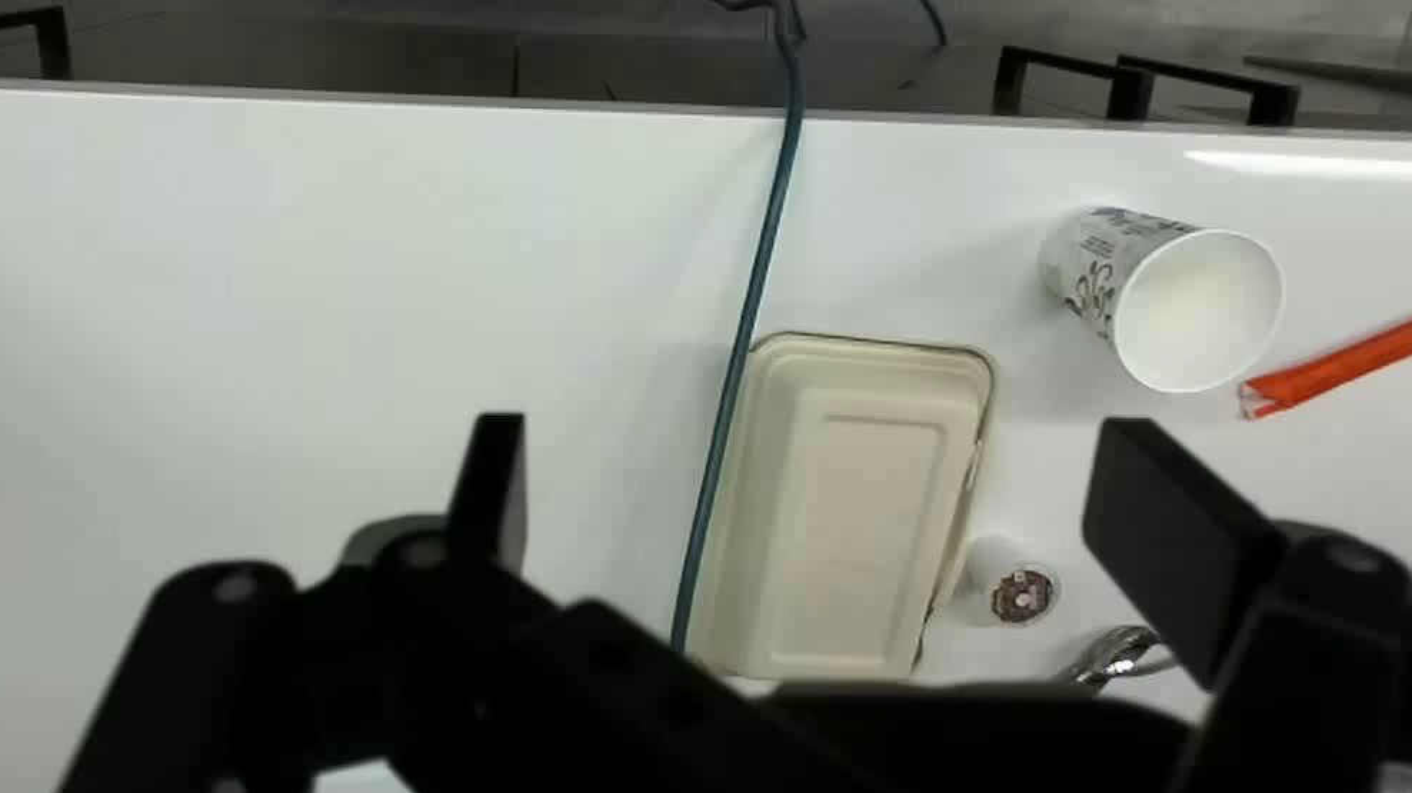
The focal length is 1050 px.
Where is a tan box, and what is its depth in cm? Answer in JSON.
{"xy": [858, 529], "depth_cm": 59.5}
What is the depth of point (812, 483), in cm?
58.1
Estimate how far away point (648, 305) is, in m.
0.614
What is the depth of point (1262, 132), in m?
0.617
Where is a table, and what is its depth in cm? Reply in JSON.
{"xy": [259, 302], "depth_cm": 59.9}
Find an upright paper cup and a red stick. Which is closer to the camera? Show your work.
Upright paper cup: at (1202, 309), depth ≈ 53.6 cm
Red stick: at (1388, 346), depth ≈ 66.2 cm
Depths: 53.6 < 66.2
Answer: upright paper cup
